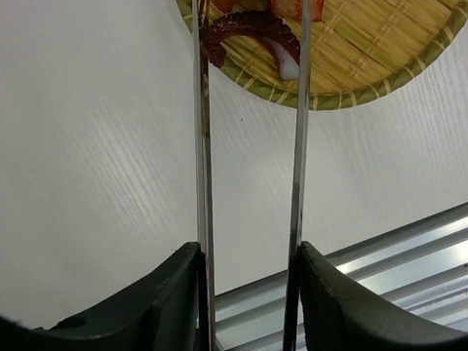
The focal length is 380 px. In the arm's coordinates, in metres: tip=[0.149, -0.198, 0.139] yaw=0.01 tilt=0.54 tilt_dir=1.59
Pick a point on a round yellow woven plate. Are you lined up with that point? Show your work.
Round yellow woven plate: pixel (392, 18)
Spot straight below the gripper: (250, 169)
Gap right in the image ≈ 0.084 m
Gap up in the image ≈ 0.095 m
Image right, in the arm's axes = (cos(yaw), sin(yaw)) = (cos(0.01), sin(0.01)) = (1.000, 0.010)
Image up, in the arm's axes = (-sin(yaw), cos(yaw)) = (-0.010, 1.000)
Move = gap right * image right + gap up * image up = 0.084 * (1.000, 0.010) + 0.095 * (-0.010, 1.000) = (0.083, 0.096) m
New position = tip + move = (0.149, -0.198) + (0.083, 0.096) = (0.232, -0.102) m
Distance to move = sqrt(0.083^2 + 0.096^2) = 0.127 m
Lined up (within 0.02 m)? 0.127 >= 0.02, so no
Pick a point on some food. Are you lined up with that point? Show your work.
Food: pixel (257, 24)
Spot straight below the gripper: (250, 169)
Gap right in the image ≈ 0.005 m
Gap up in the image ≈ 0.091 m
Image right, in the arm's axes = (cos(yaw), sin(yaw)) = (cos(0.01), sin(0.01)) = (1.000, 0.010)
Image up, in the arm's axes = (-sin(yaw), cos(yaw)) = (-0.010, 1.000)
Move = gap right * image right + gap up * image up = 0.005 * (1.000, 0.010) + 0.091 * (-0.010, 1.000) = (0.004, 0.091) m
New position = tip + move = (0.149, -0.198) + (0.004, 0.091) = (0.153, -0.107) m
Distance to move = sqrt(0.004^2 + 0.091^2) = 0.091 m
Lined up (within 0.02 m)? 0.091 >= 0.02, so no
